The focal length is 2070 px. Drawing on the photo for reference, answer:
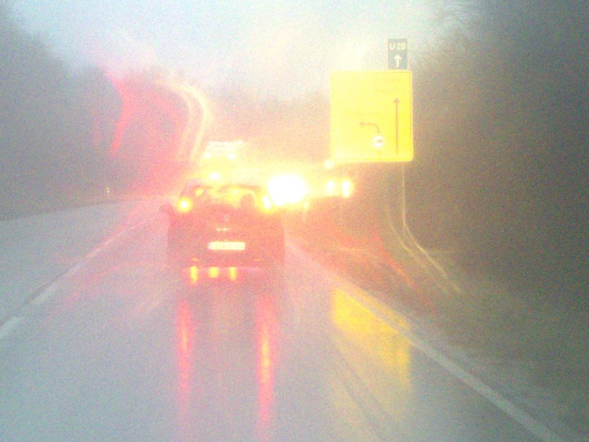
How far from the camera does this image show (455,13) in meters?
57.5

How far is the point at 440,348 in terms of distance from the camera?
5775 cm

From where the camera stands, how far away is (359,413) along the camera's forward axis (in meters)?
57.7

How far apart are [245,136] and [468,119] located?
6.23 metres

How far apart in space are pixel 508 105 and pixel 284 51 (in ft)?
21.0

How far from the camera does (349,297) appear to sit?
57877mm

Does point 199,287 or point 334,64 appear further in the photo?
point 334,64

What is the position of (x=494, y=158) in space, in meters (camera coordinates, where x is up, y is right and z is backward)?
(1.73, 5.55, -57.53)

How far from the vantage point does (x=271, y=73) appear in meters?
57.7

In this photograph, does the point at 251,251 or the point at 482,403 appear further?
the point at 482,403

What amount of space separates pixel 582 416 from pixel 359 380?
44.2 metres

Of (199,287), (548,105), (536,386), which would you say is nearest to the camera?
(536,386)

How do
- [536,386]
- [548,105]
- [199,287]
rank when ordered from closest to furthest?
[536,386]
[199,287]
[548,105]

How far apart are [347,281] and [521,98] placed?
22.8ft

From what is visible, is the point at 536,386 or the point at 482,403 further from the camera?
the point at 482,403

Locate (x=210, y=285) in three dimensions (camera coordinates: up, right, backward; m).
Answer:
(-0.87, -1.14, -28.12)

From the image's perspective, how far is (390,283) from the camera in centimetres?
5776

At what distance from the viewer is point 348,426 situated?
5769 cm

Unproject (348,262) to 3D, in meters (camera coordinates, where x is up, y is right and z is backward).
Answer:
(-1.14, 1.51, -57.83)

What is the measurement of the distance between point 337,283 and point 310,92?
17.5 feet

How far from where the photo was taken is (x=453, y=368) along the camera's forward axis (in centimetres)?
5753

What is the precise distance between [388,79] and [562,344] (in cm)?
4025

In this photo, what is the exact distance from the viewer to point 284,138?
5785cm
